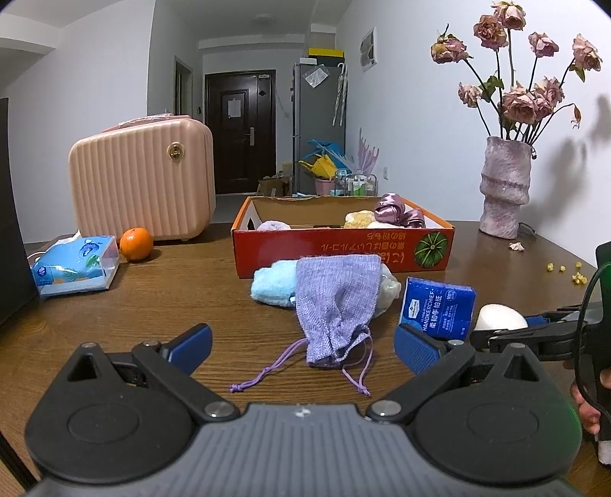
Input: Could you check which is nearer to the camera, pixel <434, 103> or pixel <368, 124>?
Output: It's pixel <434, 103>.
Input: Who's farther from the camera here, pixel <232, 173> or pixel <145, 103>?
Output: I think pixel <232, 173>.
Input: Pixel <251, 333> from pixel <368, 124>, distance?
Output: Roughly 225.6 centimetres in a straight line.
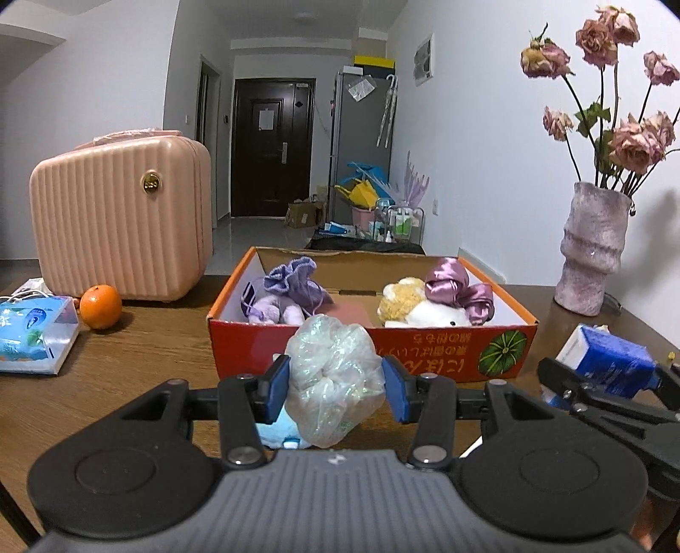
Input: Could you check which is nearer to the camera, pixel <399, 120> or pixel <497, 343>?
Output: It's pixel <497, 343>.
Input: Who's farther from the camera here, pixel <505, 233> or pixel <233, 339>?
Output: I think pixel <505, 233>.
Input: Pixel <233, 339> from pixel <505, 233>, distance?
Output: Roughly 113.8 centimetres in a straight line.
